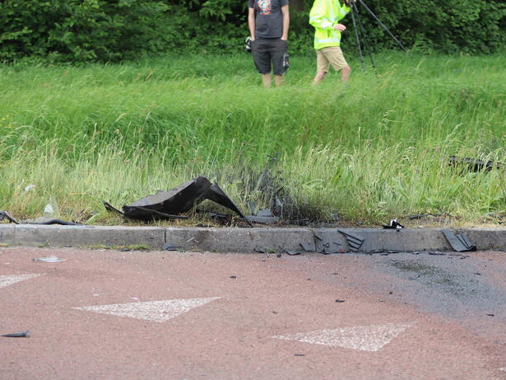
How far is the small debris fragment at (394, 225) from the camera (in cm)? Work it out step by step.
Endpoints: (382, 225), (404, 227)
Real span: about 18.3 cm
Span in the image = sqrt((404 - 382)^2 + (227 - 225)^2) = 22 px
Focal length: about 1510 px
Depth = focal length * real span / span in the image = 1510 * 18.3 / 22 = 1256.0 cm
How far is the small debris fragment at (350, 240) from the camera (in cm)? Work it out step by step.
Endpoints: (337, 230), (364, 242)
Real span: about 23.2 cm
Span in the image = sqrt((364 - 337)^2 + (242 - 230)^2) = 30 px
Depth = focal length * real span / span in the image = 1510 * 23.2 / 30 = 1167.7 cm
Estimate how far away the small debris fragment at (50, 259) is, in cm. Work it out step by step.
Endpoints: (32, 259), (64, 259)
Real span: about 22.8 cm
Span in the image = 64 - 32 = 32 px
Depth = focal length * real span / span in the image = 1510 * 22.8 / 32 = 1075.9 cm
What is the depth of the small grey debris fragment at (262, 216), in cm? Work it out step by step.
Endpoints: (246, 217), (279, 217)
Real span: about 27.4 cm
Span in the image = 279 - 246 = 33 px
Depth = focal length * real span / span in the image = 1510 * 27.4 / 33 = 1253.8 cm
